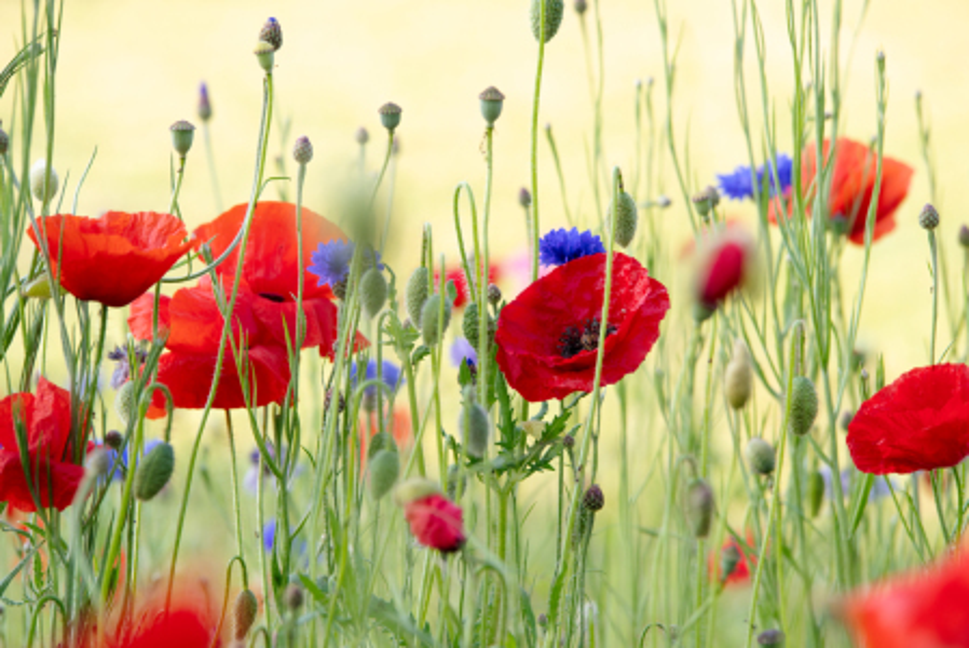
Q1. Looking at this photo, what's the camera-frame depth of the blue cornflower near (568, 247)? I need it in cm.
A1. 69.7 centimeters.

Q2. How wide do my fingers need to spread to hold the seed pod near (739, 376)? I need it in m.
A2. 0.010 meters.

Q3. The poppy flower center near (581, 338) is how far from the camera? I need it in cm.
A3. 67.6 centimeters.

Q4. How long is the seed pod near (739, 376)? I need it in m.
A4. 0.024 meters.

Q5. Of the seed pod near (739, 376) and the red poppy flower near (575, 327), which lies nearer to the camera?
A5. The seed pod.

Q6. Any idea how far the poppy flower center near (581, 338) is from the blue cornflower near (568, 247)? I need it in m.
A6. 0.045 meters.

